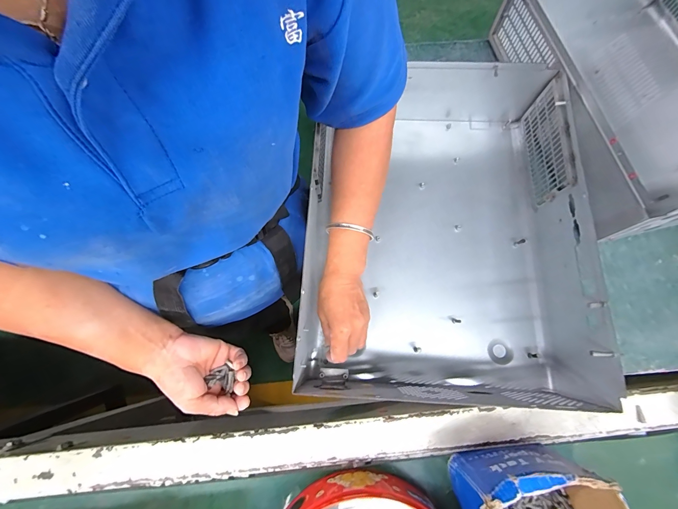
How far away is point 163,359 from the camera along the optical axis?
0.307 m

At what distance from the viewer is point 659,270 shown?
0.445 m

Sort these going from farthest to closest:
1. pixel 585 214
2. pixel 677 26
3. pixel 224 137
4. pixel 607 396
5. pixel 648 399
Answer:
1. pixel 677 26
2. pixel 648 399
3. pixel 585 214
4. pixel 607 396
5. pixel 224 137

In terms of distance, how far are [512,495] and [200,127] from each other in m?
0.400

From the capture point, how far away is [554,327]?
0.387 meters

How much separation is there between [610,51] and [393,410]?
73.0cm

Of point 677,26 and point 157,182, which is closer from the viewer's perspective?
point 157,182

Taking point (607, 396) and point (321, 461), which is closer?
point (607, 396)

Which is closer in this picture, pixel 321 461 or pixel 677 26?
pixel 321 461

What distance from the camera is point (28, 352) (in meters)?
1.263

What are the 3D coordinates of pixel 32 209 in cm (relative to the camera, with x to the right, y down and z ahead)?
(-15.7, -2.3, 15.2)

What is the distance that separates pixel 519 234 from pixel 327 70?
370 millimetres

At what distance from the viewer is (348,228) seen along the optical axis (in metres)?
0.349

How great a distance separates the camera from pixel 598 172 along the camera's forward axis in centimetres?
40.0

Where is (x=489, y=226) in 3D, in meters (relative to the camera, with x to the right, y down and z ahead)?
(0.228, -0.042, 0.450)

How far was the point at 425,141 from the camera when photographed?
0.498m

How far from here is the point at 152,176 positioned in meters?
0.172

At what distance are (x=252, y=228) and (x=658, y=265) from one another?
58.8 cm

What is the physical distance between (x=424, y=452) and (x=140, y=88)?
459 mm

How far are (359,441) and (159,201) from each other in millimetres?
365

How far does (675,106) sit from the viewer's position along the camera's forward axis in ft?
1.640

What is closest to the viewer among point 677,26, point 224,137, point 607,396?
point 224,137

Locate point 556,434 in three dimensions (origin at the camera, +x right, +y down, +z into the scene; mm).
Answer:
(281, 231, 382)
